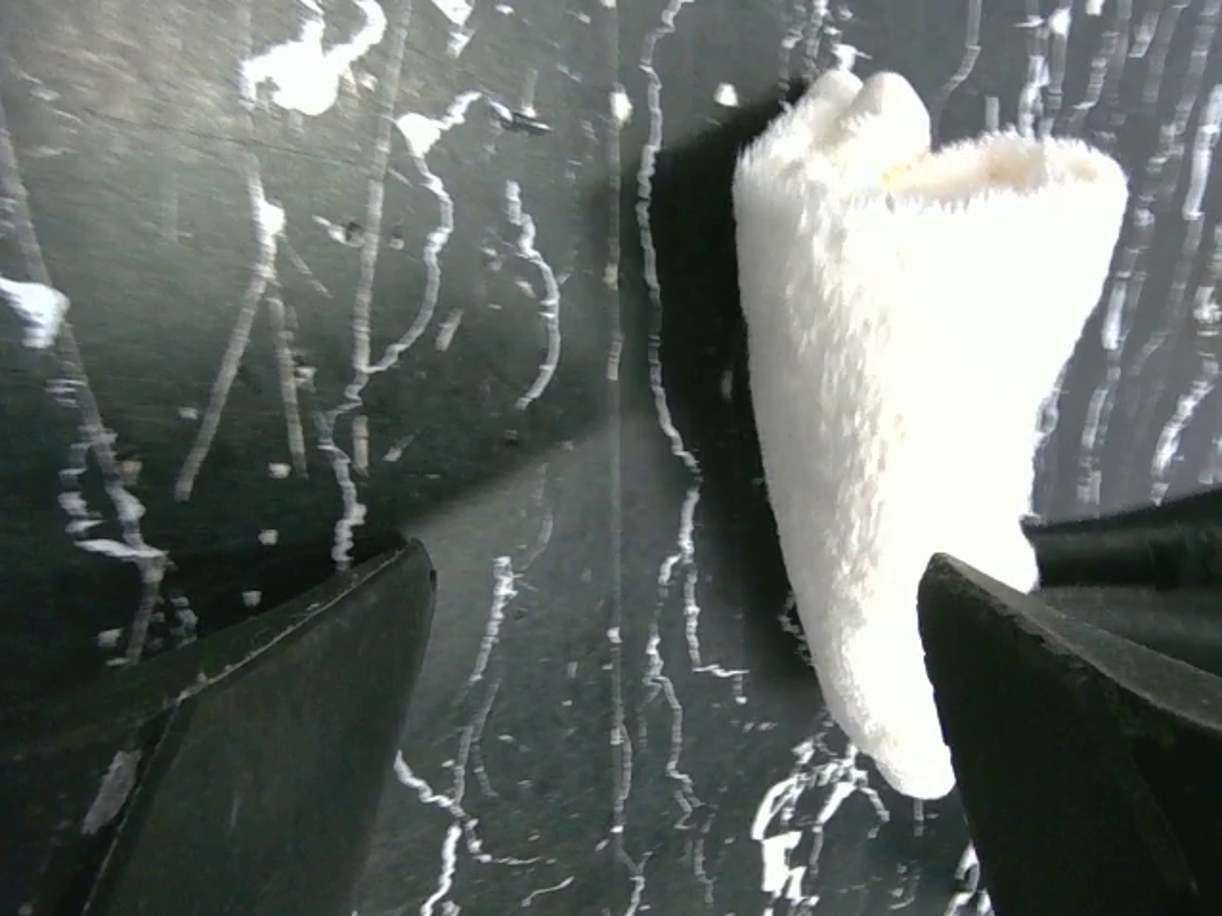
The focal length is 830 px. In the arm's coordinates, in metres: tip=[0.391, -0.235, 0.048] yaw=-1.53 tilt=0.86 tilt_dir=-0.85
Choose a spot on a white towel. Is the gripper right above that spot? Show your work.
White towel: pixel (897, 383)
Where the gripper would land: (568, 515)
Gap right in the image ≈ 0.037 m
Gap up in the image ≈ 0.033 m
Image right, in the arm's axes = (cos(yaw), sin(yaw)) = (cos(-1.53), sin(-1.53)) = (0.041, -0.999)
Image up, in the arm's axes = (-sin(yaw), cos(yaw)) = (0.999, 0.041)
Move = gap right × image right + gap up × image up = 0.037 × (0.041, -0.999) + 0.033 × (0.999, 0.041) = (0.034, -0.036) m
Target = tip + move = (0.391, -0.235) + (0.034, -0.036) = (0.425, -0.271) m
Length of the move = √(0.034² + (-0.036)²) = 0.050 m
Lined up (within 0.02 m)? 0.050 ≥ 0.02, so no
